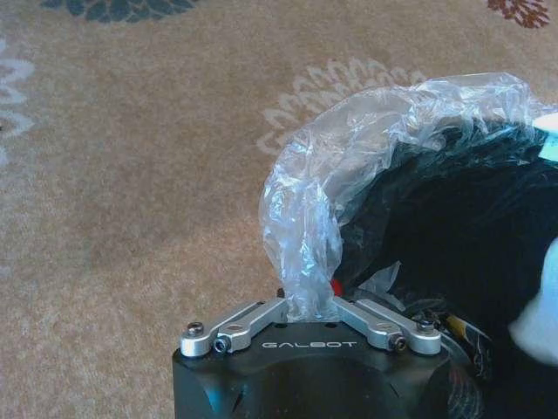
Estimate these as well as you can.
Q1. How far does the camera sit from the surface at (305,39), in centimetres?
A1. approx. 63.5 cm

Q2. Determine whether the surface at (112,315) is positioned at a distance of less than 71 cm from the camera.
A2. yes

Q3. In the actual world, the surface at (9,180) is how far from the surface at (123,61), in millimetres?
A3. approx. 240 mm

